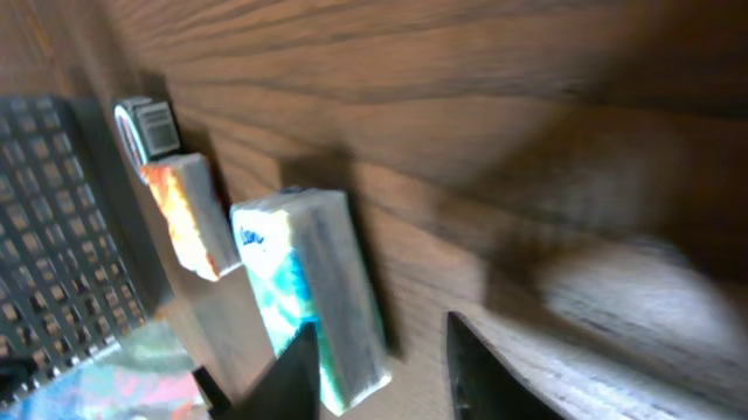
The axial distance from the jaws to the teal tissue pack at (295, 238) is 2.8 centimetres.
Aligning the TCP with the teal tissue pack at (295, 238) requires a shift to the left.
